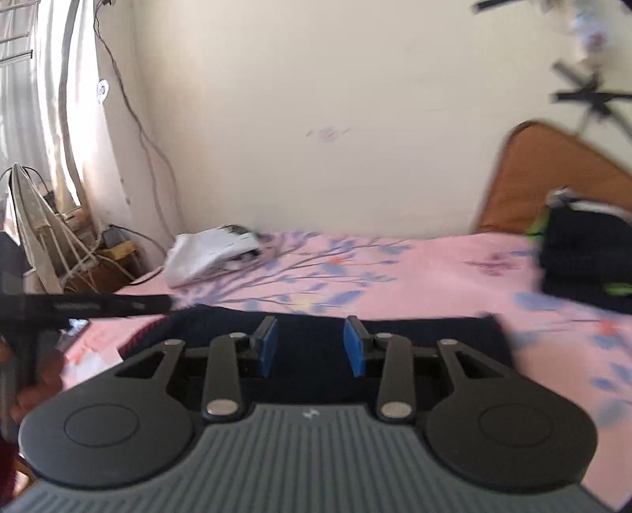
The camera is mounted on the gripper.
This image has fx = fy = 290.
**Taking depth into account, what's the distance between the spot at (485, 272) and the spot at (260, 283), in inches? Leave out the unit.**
13.8

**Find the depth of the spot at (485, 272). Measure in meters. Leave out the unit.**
0.339

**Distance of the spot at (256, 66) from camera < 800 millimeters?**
yes

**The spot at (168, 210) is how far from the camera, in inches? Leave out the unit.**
34.1

